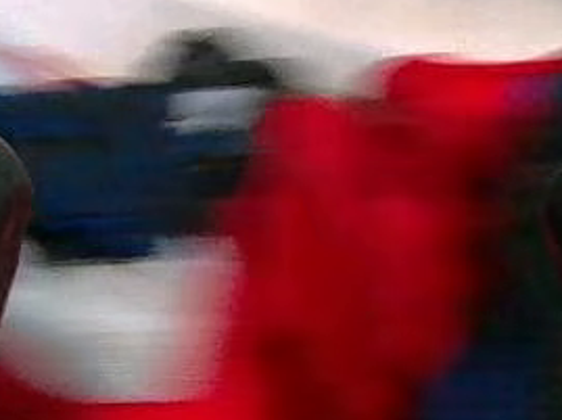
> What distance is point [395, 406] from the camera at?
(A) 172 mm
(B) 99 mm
A
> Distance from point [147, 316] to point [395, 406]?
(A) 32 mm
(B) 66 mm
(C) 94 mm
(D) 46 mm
B
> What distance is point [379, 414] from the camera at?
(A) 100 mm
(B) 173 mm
B
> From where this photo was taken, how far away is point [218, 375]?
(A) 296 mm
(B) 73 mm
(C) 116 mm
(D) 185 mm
D
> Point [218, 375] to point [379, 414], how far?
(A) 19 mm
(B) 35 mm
B
